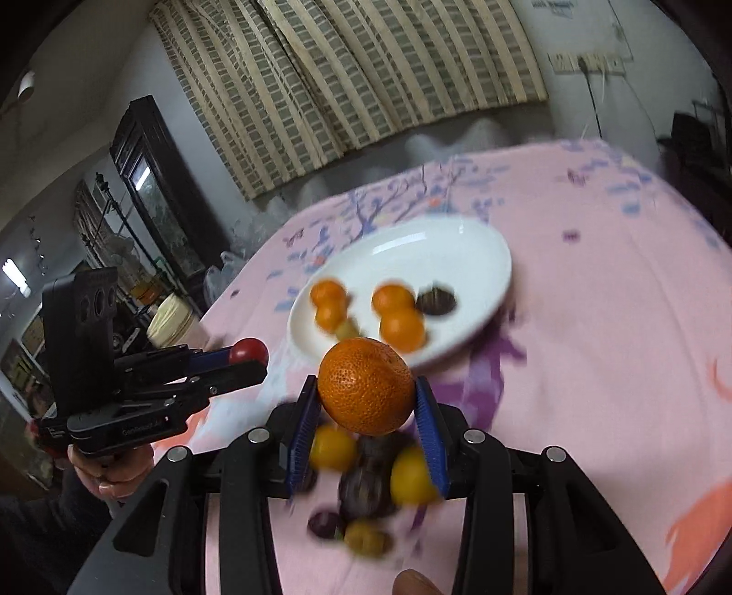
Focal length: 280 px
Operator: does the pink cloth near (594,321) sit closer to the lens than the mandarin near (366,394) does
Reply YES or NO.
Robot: NO
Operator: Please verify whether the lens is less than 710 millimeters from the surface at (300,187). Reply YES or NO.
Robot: NO
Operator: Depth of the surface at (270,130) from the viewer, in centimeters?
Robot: 103.7 centimeters
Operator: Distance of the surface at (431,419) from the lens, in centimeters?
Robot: 8.9 centimeters
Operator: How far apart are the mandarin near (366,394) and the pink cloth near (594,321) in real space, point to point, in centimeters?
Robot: 20.3 centimeters
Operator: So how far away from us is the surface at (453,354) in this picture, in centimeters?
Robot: 23.0 centimeters
